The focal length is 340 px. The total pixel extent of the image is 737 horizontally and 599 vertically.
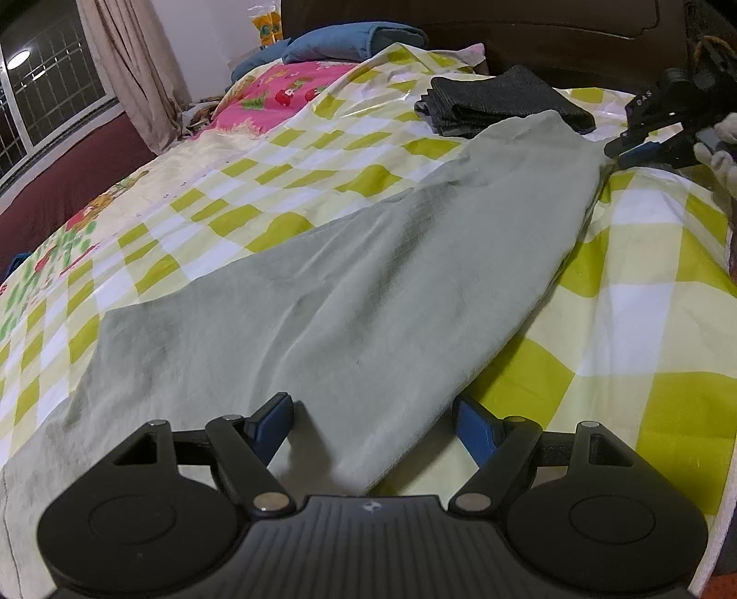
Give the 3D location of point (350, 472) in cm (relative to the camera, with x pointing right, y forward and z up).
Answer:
(-0.8, 13.5, -6.5)

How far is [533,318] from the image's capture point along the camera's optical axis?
0.18 metres

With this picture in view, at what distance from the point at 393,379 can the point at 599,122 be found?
0.49 m

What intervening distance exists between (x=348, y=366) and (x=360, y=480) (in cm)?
5.6

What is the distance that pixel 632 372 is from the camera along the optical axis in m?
0.12

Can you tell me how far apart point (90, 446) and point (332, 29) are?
0.95 metres

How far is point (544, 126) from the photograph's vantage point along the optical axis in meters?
0.29

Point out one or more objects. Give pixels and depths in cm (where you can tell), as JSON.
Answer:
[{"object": "dark headboard", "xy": [552, 36]}, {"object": "blue folded cloth", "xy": [349, 41], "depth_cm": 59.7}, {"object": "yellow-checked bed sheet", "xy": [645, 295], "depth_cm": 13.8}, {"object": "folded dark grey garment", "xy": [501, 104], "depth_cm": 37.7}]

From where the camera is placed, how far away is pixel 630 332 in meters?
0.14

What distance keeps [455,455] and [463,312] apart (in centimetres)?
7.4

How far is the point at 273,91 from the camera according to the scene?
0.71 metres

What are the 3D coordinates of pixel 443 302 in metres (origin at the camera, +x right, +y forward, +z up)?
(0.040, 0.183, 0.009)

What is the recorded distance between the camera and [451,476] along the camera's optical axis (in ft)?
0.44

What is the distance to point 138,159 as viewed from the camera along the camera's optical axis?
4.981 feet

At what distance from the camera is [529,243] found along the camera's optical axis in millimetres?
199

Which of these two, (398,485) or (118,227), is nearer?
(398,485)

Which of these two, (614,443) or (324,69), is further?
(324,69)

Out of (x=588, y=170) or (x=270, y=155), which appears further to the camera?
(x=270, y=155)
